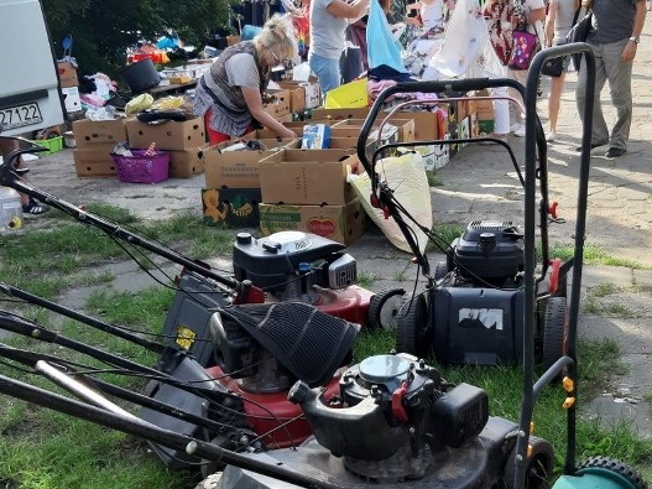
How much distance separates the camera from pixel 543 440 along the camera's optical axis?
280cm

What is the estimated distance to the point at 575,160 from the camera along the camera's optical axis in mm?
8200

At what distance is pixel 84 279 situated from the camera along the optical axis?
17.9 feet

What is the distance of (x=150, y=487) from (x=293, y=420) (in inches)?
23.2

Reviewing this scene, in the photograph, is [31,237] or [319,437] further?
[31,237]

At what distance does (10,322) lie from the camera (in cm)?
241

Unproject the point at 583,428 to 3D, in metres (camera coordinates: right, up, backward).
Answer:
(0.95, -0.68, -3.17)

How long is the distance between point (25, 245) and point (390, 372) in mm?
4328

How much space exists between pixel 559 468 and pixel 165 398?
1398mm

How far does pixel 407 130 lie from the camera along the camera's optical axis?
718 cm

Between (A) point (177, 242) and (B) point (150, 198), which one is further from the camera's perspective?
(B) point (150, 198)

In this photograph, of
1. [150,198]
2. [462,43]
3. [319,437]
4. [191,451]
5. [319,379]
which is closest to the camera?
[191,451]

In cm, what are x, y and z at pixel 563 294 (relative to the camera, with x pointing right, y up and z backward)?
(107, -22, -388)

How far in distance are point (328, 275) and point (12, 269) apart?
8.45ft

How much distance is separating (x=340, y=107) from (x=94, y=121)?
2.37m

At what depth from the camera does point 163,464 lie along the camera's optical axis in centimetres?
313

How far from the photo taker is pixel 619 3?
7.34 metres

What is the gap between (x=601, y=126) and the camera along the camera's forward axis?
8.29 m

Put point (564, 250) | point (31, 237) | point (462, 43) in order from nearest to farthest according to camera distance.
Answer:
point (564, 250), point (31, 237), point (462, 43)

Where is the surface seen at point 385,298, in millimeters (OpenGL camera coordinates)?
(285, -261, -4174)

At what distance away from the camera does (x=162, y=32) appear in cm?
1530

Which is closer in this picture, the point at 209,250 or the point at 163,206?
the point at 209,250

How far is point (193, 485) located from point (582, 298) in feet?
8.00
